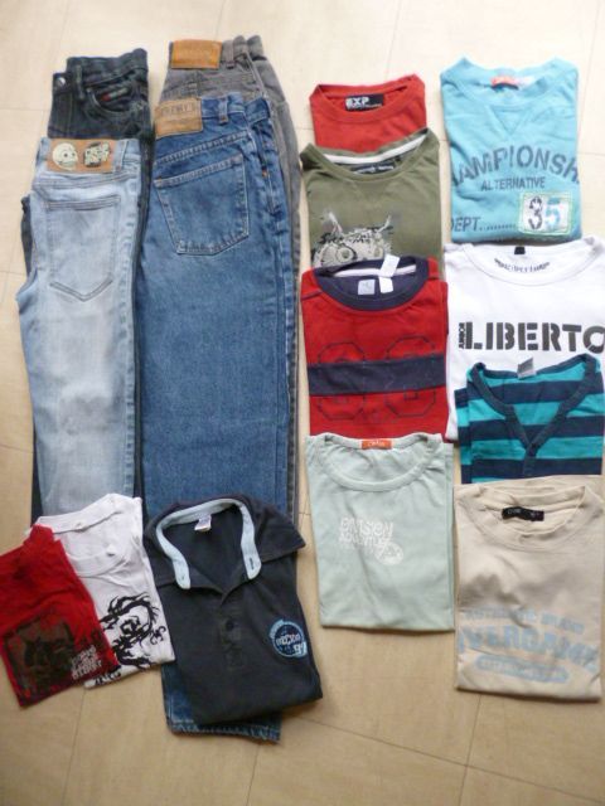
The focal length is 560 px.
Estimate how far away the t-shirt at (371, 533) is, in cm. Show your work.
Endpoints: (380, 441), (380, 630)
Real size ≈ 28.2 cm
Size in pixels = 630 - 441 = 189 px
Distance = focal length × real size / size in pixels = 560 × 28.2 / 189 = 83.6 cm
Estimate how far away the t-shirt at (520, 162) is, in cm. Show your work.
Endpoints: (513, 69), (514, 244)
Real size ≈ 26.5 cm
Size in pixels = √((514 - 513)² + (244 - 69)²) = 175 px
Distance = focal length × real size / size in pixels = 560 × 26.5 / 175 = 84.8 cm
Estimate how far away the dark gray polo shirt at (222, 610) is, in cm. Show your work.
Endpoints: (212, 499), (268, 716)
Real size ≈ 33.3 cm
Size in pixels = √((268 - 212)² + (716 - 499)²) = 224 px
Distance = focal length × real size / size in pixels = 560 × 33.3 / 224 = 83.2 cm
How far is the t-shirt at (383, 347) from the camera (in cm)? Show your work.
Endpoints: (374, 261), (374, 440)
Real size ≈ 27.3 cm
Size in pixels = 440 - 261 = 179 px
Distance = focal length × real size / size in pixels = 560 × 27.3 / 179 = 85.4 cm
